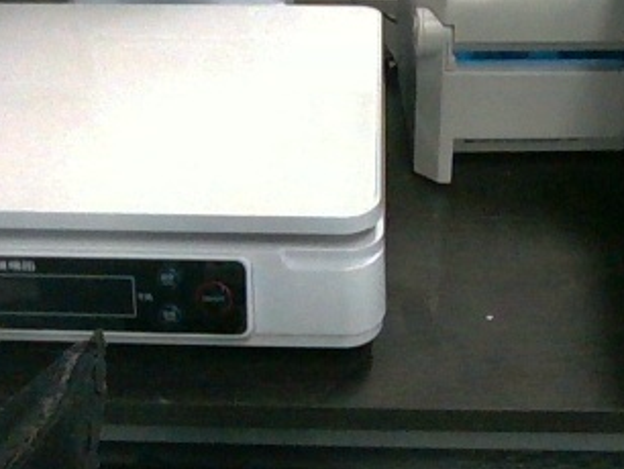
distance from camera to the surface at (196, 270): 0.37 metres.
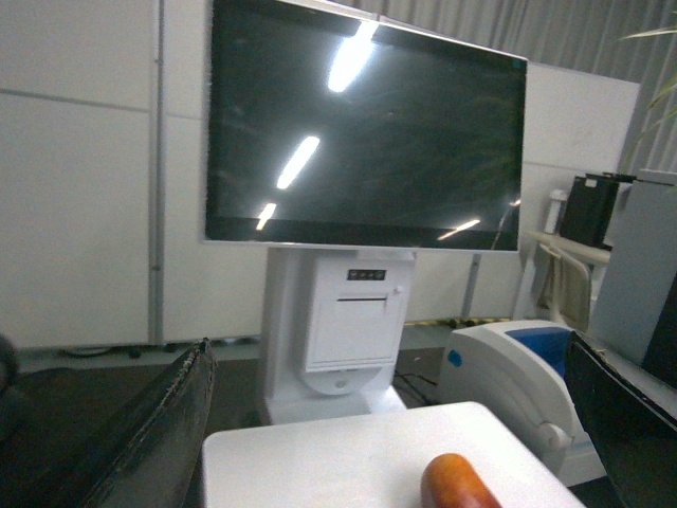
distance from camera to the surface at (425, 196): 0.47 metres.
